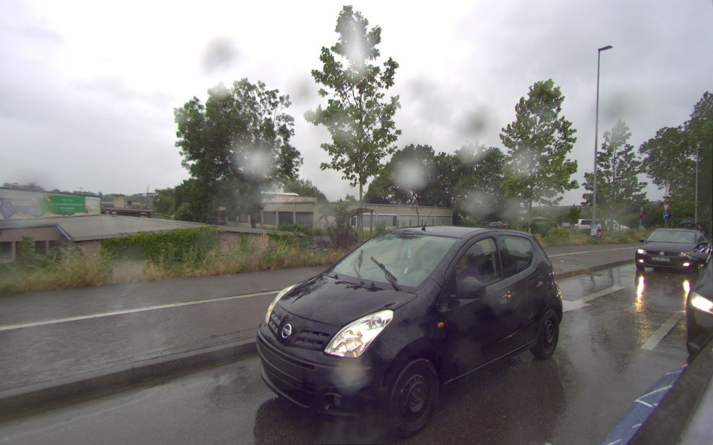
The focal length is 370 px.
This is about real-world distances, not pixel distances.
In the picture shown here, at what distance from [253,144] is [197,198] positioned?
23.5ft

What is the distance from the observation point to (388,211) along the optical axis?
182ft

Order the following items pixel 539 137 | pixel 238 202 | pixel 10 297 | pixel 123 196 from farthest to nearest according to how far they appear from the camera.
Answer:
pixel 123 196 → pixel 238 202 → pixel 539 137 → pixel 10 297

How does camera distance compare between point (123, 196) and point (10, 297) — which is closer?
point (10, 297)

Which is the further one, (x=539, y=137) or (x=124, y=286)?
(x=539, y=137)

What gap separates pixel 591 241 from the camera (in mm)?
22747

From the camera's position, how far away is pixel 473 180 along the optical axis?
6122 cm

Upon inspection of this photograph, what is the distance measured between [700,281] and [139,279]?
854cm

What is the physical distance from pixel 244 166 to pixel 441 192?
46.7 metres

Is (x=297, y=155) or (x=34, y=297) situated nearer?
(x=34, y=297)

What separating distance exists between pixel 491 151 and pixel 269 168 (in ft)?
135

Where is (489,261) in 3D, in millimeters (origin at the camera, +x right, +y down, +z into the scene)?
(1509, 456, 4048)

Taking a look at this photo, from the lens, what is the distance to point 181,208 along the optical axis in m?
56.3

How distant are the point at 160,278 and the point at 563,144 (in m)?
20.2

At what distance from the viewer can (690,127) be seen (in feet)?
162

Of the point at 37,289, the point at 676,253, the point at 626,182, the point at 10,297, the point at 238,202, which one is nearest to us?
the point at 10,297

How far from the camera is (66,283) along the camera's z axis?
21.2ft

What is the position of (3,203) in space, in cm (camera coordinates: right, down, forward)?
(-3947, -165, 4179)

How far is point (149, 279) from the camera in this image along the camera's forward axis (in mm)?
7149

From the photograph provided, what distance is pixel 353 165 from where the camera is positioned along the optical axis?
1382cm

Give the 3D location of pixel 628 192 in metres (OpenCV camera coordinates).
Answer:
(21.08, -1.89, 28.02)

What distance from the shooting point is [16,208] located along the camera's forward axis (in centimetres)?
4249

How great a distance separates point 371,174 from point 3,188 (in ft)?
163
